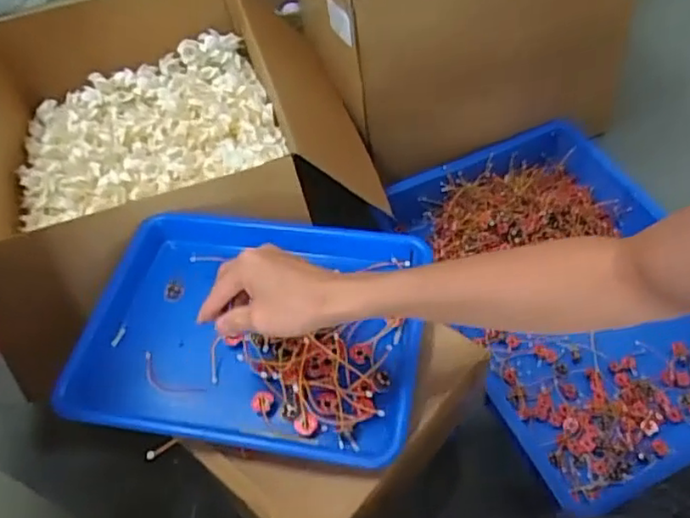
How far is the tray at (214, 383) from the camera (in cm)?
63.6
